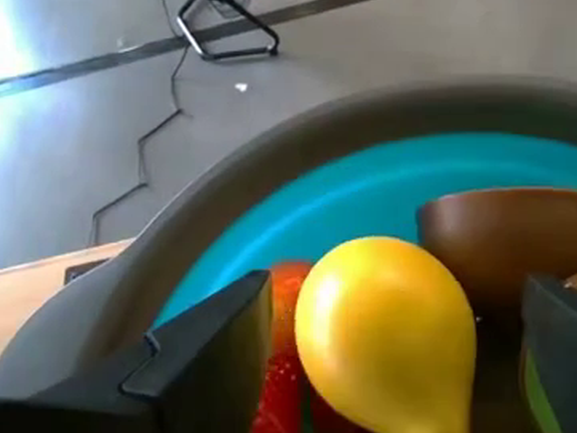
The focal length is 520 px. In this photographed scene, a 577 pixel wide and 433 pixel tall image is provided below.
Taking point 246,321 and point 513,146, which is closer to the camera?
point 246,321

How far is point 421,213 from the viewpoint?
0.150 metres

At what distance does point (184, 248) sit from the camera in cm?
15.7

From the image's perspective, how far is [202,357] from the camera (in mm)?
72

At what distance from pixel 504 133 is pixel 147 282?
11.1cm

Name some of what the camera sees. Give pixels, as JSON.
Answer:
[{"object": "strawberry", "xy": [269, 401]}]

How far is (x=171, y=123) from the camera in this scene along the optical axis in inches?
66.54

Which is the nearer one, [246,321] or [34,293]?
[246,321]

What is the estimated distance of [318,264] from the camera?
0.127 m

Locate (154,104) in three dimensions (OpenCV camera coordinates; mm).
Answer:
(-432, -366, 1754)

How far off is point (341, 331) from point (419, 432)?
27mm

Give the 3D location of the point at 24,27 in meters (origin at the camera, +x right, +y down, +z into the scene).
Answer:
(-1.023, -0.739, 2.152)

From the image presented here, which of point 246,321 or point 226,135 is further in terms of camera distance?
point 226,135

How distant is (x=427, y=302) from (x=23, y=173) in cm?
186.3

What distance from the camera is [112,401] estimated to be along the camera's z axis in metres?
0.061

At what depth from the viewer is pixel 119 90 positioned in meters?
1.828

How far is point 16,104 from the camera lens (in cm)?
193.1

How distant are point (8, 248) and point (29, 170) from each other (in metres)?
0.277
